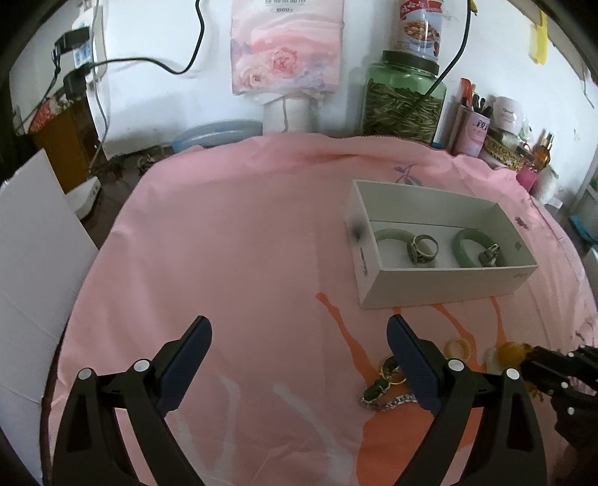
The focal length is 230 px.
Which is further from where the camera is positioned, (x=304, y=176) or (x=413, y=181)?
(x=413, y=181)

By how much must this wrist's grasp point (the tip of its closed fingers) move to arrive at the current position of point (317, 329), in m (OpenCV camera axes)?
(0.012, 0.015, 0.016)

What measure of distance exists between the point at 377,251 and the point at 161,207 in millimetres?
219

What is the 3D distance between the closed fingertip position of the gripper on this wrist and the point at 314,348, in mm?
28

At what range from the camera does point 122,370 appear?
11.1cm

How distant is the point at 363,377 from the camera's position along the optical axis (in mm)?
126

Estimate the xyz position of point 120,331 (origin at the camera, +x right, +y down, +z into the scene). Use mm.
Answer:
(-138, 59, 130)

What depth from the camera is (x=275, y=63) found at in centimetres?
19.2

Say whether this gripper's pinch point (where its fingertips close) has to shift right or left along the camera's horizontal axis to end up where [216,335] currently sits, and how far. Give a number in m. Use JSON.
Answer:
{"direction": "left", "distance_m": 0.056}

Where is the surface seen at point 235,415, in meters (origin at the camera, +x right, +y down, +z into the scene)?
(-0.038, 0.095, 0.108)

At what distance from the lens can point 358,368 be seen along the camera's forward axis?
13.0 cm

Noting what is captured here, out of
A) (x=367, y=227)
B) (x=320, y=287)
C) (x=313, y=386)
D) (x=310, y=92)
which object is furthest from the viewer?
(x=310, y=92)

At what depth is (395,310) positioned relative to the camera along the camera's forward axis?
15.7cm

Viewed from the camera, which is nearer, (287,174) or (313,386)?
(313,386)

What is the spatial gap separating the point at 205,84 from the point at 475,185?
1.573 ft

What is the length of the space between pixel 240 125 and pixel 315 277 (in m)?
0.305

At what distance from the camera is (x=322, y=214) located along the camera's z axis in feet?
0.706

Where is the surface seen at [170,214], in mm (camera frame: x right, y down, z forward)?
(-135, -42, 210)

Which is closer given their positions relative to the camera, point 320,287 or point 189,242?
point 320,287

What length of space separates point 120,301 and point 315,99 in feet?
1.003

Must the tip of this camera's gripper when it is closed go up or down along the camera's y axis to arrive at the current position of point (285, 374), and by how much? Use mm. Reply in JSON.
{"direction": "down", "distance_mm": 39}

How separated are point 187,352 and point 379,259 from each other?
110 millimetres

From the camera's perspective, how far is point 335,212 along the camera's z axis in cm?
21.8

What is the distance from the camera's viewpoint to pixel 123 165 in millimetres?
330

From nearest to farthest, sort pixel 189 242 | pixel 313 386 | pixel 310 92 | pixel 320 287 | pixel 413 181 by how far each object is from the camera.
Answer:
pixel 313 386 → pixel 320 287 → pixel 189 242 → pixel 310 92 → pixel 413 181

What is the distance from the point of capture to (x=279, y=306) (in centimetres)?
15.7

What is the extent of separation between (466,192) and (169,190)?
0.405 meters
